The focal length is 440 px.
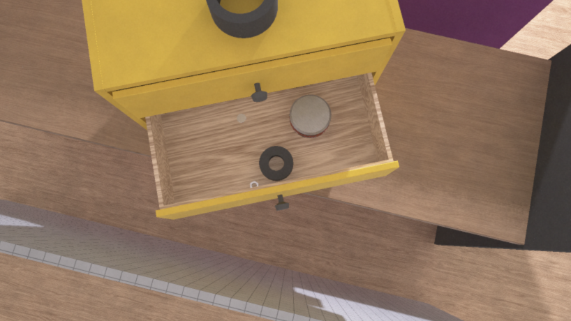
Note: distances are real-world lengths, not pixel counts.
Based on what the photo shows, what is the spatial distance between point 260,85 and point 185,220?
4.168 feet

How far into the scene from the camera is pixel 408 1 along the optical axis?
153.4 cm

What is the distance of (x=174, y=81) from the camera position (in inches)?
26.76

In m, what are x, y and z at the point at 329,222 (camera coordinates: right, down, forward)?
(0.190, 0.268, 1.873)

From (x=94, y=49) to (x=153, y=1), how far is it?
117 millimetres

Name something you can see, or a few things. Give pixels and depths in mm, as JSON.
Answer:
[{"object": "can", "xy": [310, 116], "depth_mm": 882}]

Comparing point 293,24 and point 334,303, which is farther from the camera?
point 334,303

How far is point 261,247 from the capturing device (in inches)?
73.18

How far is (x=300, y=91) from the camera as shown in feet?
3.045

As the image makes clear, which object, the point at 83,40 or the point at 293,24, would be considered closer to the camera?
the point at 293,24

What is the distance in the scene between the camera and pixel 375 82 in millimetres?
900

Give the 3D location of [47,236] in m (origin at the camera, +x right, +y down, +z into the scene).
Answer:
(-0.565, 0.180, 1.048)

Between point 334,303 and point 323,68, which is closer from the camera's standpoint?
point 323,68

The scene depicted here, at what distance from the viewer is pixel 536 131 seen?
1191 millimetres

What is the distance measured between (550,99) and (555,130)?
11.3cm

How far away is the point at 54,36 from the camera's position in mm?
1254

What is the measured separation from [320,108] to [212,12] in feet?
1.068

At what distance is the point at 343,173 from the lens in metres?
0.784
